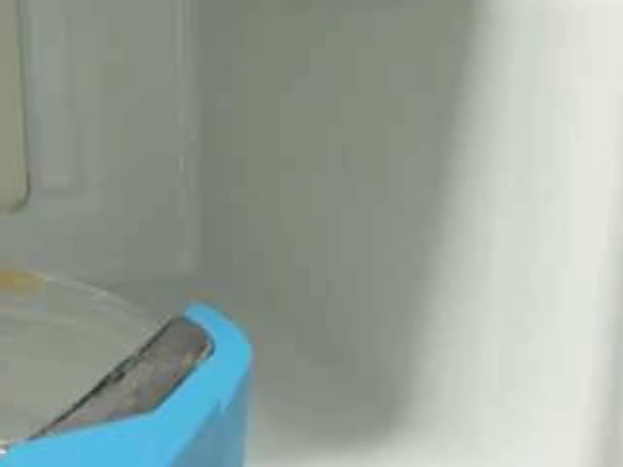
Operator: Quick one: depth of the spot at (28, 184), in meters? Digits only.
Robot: 0.383
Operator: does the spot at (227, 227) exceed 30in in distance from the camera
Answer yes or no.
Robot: no
